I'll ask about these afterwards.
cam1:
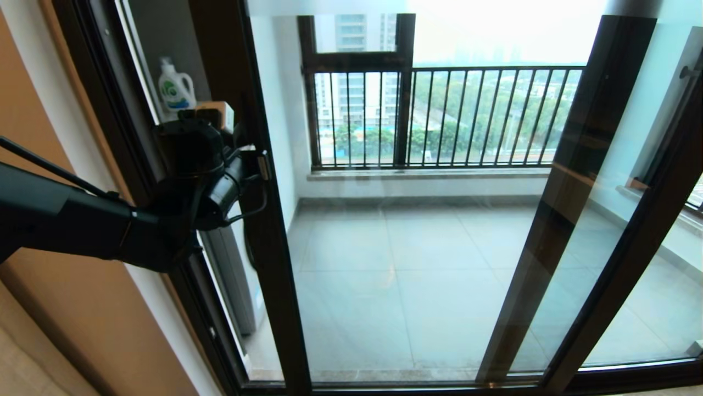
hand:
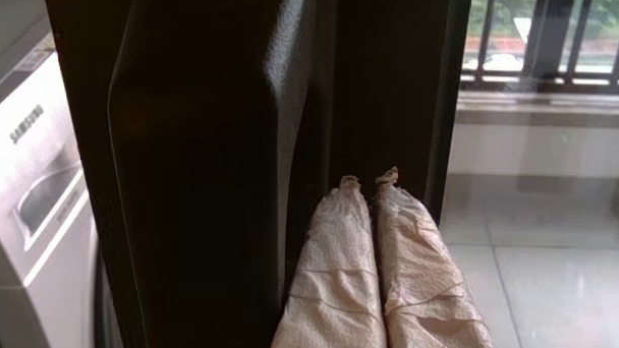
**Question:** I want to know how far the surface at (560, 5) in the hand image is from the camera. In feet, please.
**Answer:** Close to 6.4 ft.

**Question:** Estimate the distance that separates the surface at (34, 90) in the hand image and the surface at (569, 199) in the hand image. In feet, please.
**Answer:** Estimated: 5.8 ft.

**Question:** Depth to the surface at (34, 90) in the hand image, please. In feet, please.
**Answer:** Looks like 2.1 ft.

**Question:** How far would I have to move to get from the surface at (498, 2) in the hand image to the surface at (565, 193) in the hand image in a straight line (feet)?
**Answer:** It comes to 2.0 ft.

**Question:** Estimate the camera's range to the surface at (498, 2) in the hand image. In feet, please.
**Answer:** That's 6.5 ft.

